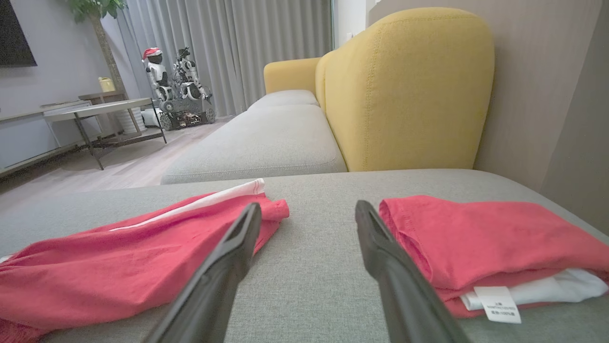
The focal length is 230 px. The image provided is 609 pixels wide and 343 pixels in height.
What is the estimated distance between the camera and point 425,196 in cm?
26.6

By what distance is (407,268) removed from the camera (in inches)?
2.88

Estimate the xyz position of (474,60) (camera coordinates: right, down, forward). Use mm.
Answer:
(356, -275, 481)

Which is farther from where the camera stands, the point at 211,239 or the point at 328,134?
the point at 328,134

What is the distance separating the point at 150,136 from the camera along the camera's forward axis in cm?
234.7

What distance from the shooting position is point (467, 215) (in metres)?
0.240

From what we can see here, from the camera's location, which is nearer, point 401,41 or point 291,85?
point 401,41

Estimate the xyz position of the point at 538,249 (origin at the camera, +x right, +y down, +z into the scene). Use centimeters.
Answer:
(20.6, 5.2, 19.8)

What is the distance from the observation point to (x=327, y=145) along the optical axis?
0.768 metres

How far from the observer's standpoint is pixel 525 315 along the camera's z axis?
189 millimetres

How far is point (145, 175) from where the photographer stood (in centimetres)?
164.7

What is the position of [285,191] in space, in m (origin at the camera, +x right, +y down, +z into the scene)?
(-0.034, 0.002, 0.406)

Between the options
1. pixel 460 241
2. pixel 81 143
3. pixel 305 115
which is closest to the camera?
pixel 460 241

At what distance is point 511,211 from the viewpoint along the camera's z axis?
0.853 ft

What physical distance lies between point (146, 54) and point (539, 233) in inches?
167.92

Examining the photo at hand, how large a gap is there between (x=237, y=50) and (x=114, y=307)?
3.923m

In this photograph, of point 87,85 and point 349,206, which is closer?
point 349,206

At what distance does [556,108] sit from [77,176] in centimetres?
263.9

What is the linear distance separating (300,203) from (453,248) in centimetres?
21.2

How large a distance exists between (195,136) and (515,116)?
109.52 inches

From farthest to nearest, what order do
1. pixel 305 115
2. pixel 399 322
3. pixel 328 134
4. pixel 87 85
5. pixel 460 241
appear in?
pixel 87 85 → pixel 305 115 → pixel 328 134 → pixel 460 241 → pixel 399 322

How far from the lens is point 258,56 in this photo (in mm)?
3428

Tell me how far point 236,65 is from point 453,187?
3.808 metres
